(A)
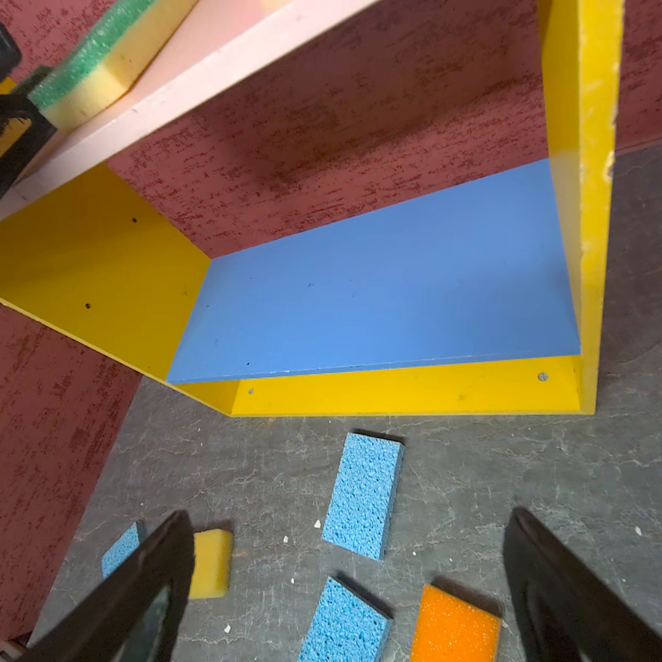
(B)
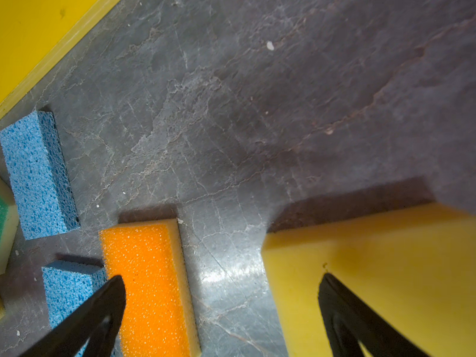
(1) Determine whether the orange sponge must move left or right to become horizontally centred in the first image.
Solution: left
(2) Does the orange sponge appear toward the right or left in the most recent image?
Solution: left
